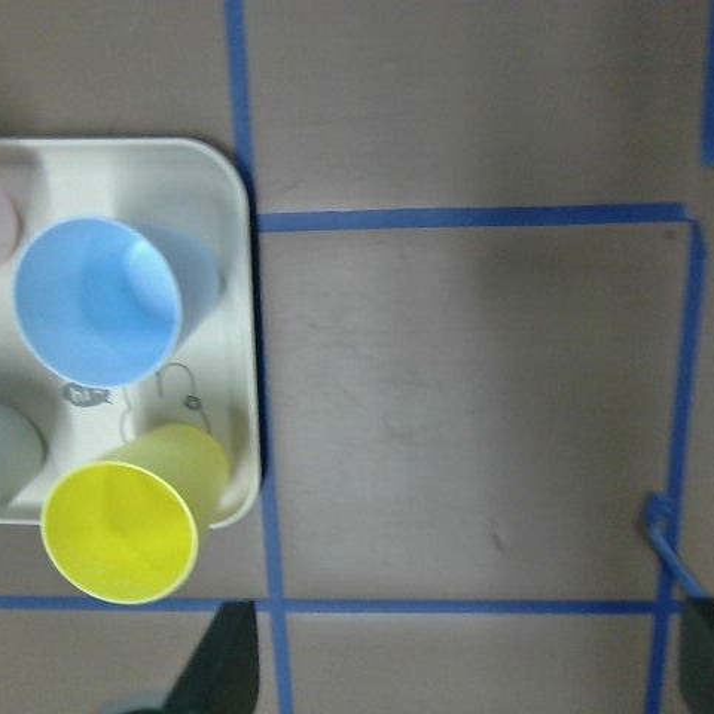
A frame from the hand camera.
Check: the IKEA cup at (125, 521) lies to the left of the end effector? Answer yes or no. yes
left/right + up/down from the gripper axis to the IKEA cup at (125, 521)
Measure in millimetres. 174 mm left / 55 mm down
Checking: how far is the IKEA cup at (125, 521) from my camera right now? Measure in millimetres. about 379 mm
